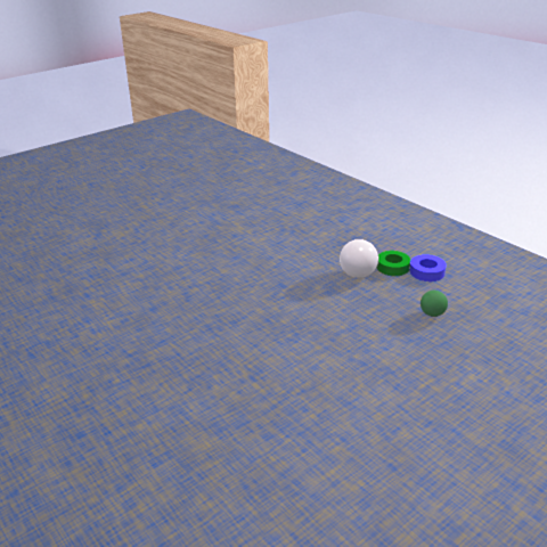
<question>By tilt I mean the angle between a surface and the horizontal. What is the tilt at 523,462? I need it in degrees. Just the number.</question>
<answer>0</answer>
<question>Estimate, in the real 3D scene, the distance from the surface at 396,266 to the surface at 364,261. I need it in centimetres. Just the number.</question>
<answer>7.2</answer>
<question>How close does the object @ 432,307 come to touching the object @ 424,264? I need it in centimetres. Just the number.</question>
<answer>7.6</answer>
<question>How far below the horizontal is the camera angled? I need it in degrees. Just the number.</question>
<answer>32</answer>
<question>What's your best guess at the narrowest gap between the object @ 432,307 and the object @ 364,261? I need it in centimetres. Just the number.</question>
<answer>10.7</answer>
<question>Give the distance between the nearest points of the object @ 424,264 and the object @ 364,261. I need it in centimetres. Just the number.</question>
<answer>6.1</answer>
